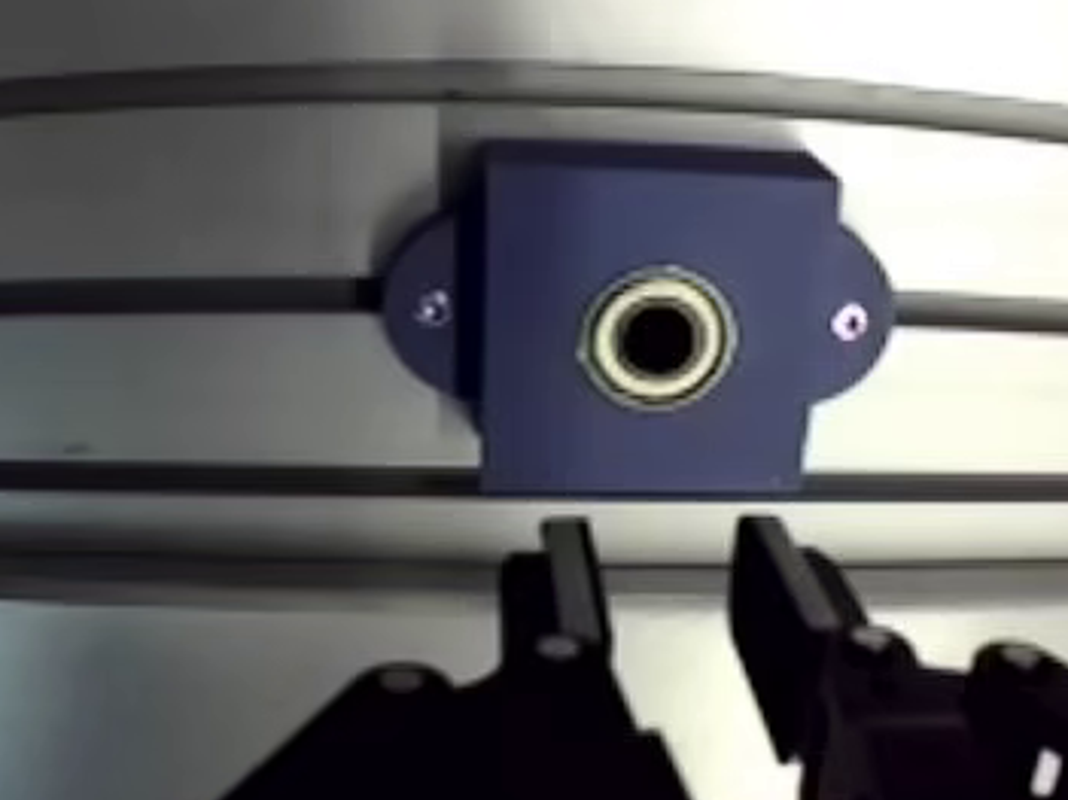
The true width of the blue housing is three inches.
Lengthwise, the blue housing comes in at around five inches.
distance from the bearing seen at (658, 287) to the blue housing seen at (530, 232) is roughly one inch
